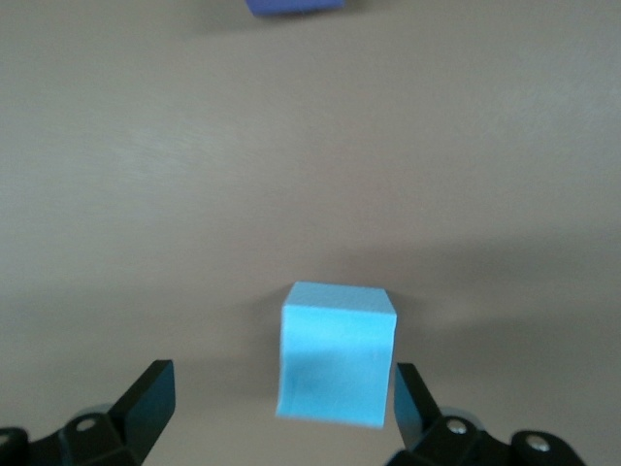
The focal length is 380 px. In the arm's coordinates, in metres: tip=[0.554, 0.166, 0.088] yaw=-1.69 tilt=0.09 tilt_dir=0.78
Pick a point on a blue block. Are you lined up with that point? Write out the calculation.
Blue block: at (337, 355)
Going straight down, the gripper lands at: (295, 348)
Error right in the picture ≈ 0.021 m
Error up in the picture ≈ -0.004 m
Picture right, in the arm's axes = (cos(yaw), sin(yaw)) = (cos(-1.69), sin(-1.69)) = (-0.119, -0.993)
Picture up, in the arm's axes = (-sin(yaw), cos(yaw)) = (0.993, -0.119)
Move = error right × picture right + error up × picture up = 0.021 × (-0.119, -0.993) + (-0.004) × (0.993, -0.119) = (-0.006, -0.020) m
Target = tip + move = (0.554, 0.166) + (-0.006, -0.020) = (0.548, 0.146) m
Distance to move = √((-0.006)² + (-0.020)²) = 0.021 m
Lined up (within 0.02 m)? 0.021 ≥ 0.02, so no
